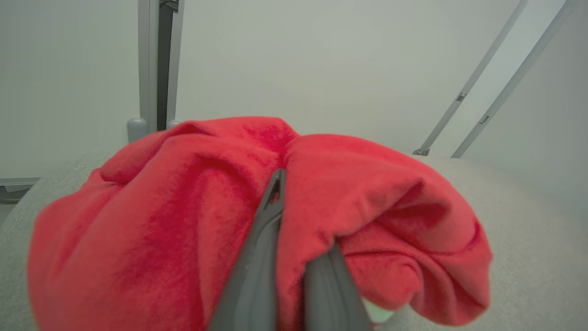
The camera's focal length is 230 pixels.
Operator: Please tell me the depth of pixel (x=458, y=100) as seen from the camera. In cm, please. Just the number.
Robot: 90.6
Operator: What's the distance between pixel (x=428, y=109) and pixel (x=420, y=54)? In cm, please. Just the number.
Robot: 27.4
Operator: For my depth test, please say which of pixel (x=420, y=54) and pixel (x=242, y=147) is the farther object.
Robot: pixel (x=420, y=54)
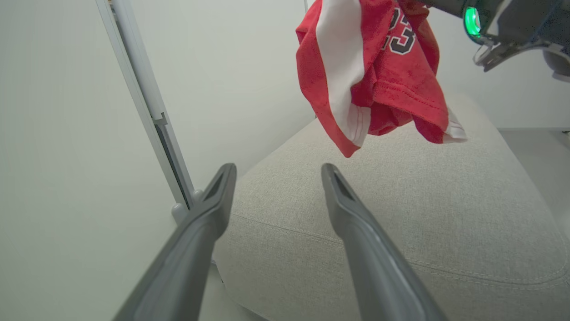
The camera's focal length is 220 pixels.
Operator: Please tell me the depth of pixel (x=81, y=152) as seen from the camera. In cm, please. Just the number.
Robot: 45.0
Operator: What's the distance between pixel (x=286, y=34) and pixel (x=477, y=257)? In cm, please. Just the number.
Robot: 114.3
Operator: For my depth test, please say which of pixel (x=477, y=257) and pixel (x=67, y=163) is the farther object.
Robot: pixel (x=67, y=163)
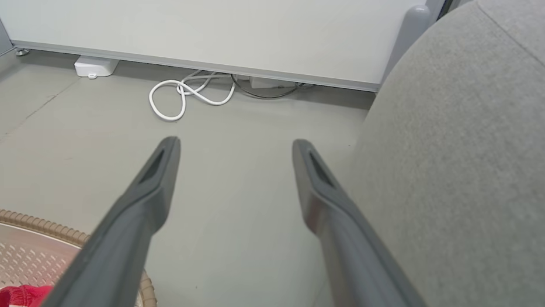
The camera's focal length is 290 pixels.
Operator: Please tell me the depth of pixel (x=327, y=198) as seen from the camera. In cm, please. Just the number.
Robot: 8.1
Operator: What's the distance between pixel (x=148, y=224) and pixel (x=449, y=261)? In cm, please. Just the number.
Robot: 13.5
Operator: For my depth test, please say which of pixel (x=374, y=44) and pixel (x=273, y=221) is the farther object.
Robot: pixel (x=374, y=44)
